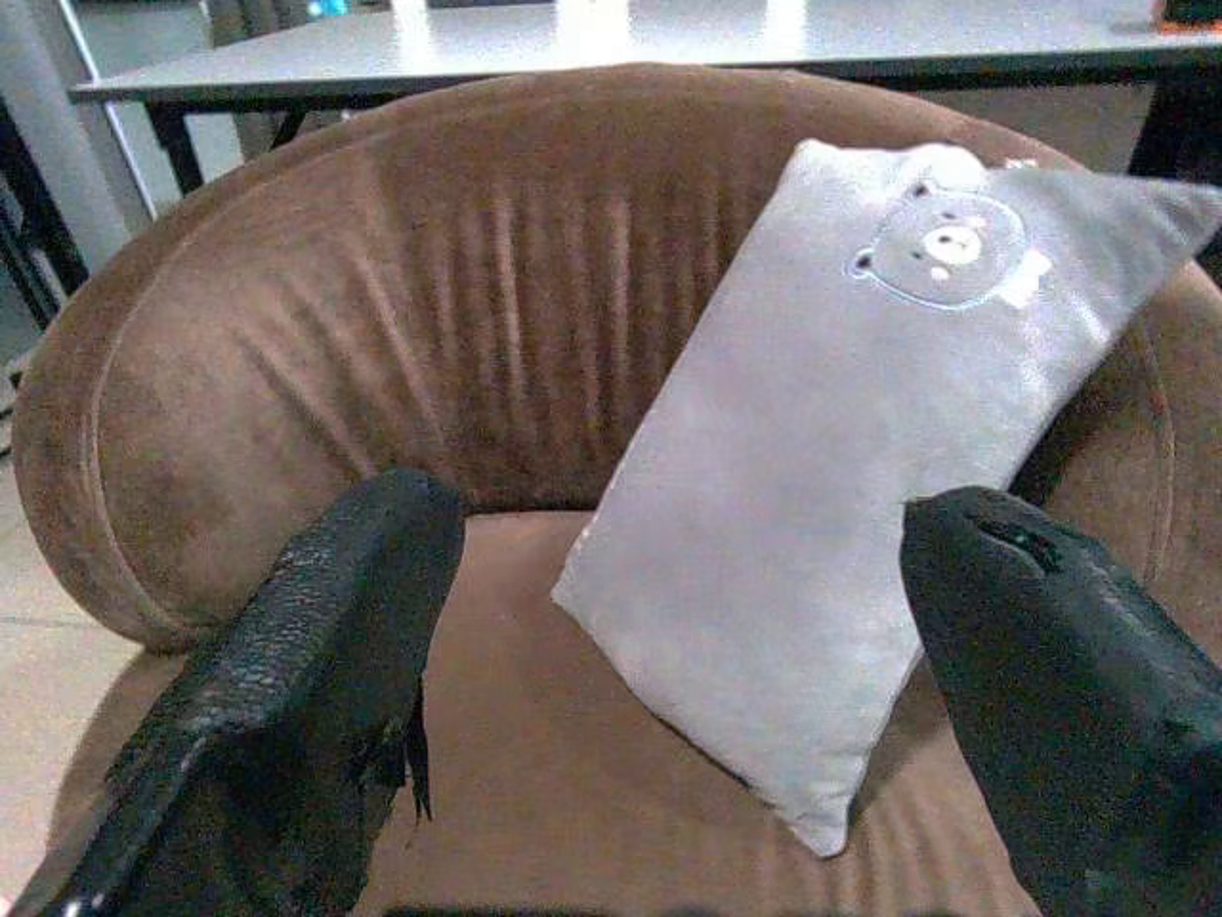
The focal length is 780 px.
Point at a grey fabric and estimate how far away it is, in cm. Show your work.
Location: (913, 306)
Edge pixels: (681, 728), (1018, 168)
Span in the image = √((1018 − 681)² + (728 − 168)²) = 654 px
True span ≈ 39.1 cm
Depth = focal length × true span ÷ span in the image = 780 × 39.1 ÷ 654 = 46.6 cm
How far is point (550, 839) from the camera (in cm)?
45.6
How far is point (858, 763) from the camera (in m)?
0.445
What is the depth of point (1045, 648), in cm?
7.3
